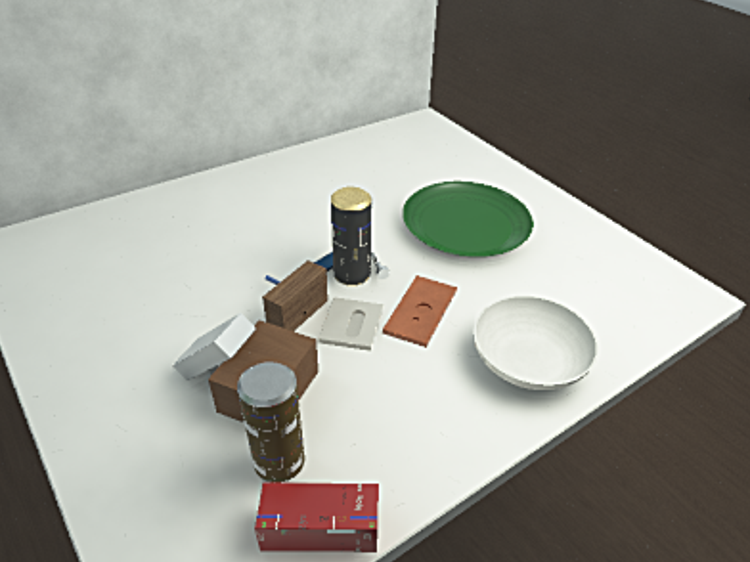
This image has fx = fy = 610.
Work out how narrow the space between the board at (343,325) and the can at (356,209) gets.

roughly 0.03 metres

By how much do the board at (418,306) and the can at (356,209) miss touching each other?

roughly 0.06 metres

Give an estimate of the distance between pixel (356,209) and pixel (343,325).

roughly 0.15 metres

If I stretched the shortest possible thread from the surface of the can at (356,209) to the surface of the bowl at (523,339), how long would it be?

roughly 0.18 metres

